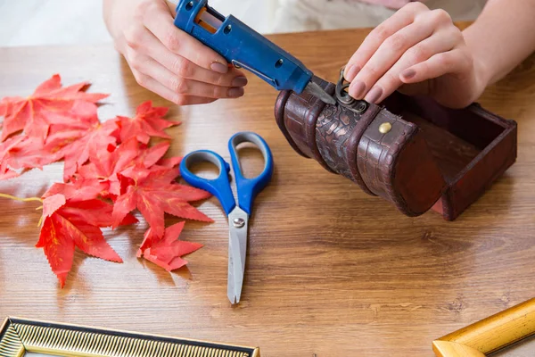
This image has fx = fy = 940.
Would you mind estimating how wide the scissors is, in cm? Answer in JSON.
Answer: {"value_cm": 6.7}
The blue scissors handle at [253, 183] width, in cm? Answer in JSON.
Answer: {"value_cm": 3.4}
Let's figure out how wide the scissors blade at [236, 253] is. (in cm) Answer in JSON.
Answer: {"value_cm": 1.5}
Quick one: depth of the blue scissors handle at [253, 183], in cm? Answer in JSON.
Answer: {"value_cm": 82.0}
